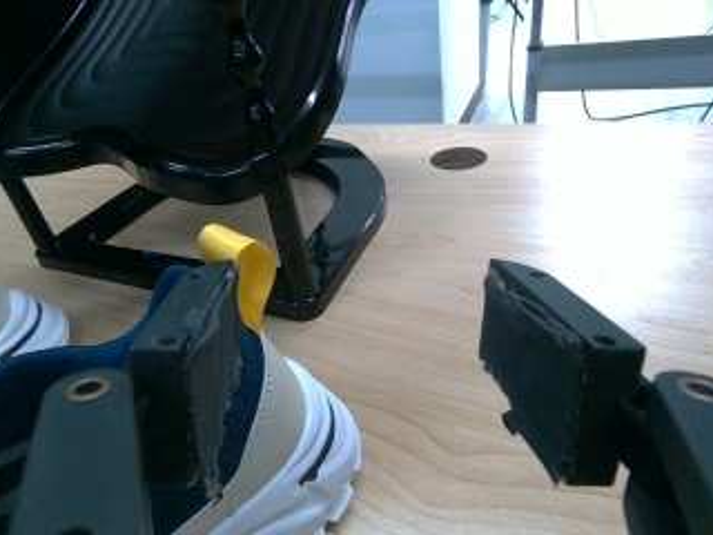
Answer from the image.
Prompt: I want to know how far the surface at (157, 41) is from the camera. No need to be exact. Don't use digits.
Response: Thirty-four centimetres.

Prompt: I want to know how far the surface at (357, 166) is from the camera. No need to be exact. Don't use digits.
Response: Forty-three centimetres.

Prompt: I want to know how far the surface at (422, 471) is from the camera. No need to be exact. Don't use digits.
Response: Twenty-one centimetres.

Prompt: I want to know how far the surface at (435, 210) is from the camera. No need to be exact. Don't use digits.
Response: Thirty-seven centimetres.

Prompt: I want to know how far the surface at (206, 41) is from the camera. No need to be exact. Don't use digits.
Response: Thirty-two centimetres.

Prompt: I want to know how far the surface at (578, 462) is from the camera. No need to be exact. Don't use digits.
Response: Eight centimetres.

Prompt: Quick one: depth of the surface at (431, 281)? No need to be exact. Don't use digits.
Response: Thirty-one centimetres.

